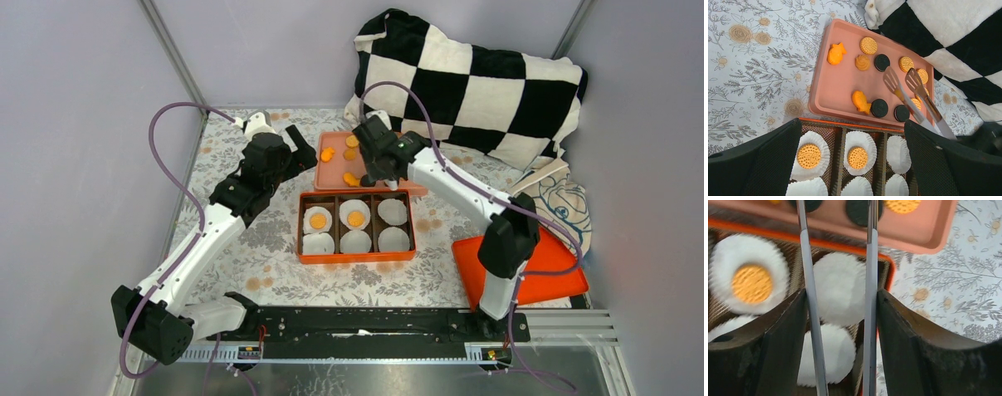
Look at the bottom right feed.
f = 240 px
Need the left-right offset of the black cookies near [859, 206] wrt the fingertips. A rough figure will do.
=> Right 2 centimeters
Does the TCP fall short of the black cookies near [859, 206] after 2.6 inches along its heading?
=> Yep
